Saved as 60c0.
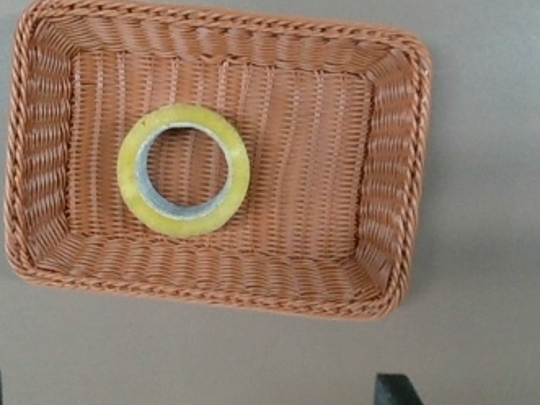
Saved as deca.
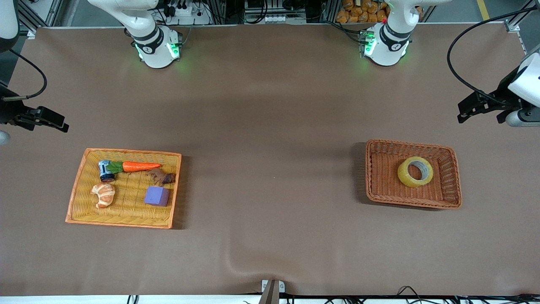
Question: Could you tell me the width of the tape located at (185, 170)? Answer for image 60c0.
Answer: 4.4 inches

